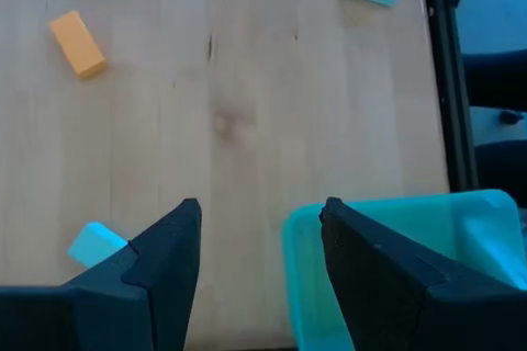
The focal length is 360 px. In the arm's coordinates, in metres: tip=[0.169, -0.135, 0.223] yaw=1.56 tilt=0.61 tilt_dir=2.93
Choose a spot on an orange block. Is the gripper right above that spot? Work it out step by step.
Orange block: at (73, 36)
Where the gripper would land: (201, 239)
Offset right in the image ≈ -0.127 m
Offset up in the image ≈ 0.188 m
Image right, in the arm's axes = (cos(yaw), sin(yaw)) = (cos(1.56), sin(1.56)) = (0.011, 1.000)
Image up, in the arm's axes = (-sin(yaw), cos(yaw)) = (-1.000, 0.011)
Move = offset right × image right + offset up × image up = -0.127 × (0.011, 1.000) + 0.188 × (-1.000, 0.011) = (-0.189, -0.125) m
New position = tip + move = (0.169, -0.135) + (-0.189, -0.125) = (-0.020, -0.260) m
Distance to move = √((-0.189)² + (-0.125)²) = 0.227 m
Lined up (within 0.02 m)? 0.227 ≥ 0.02, so no
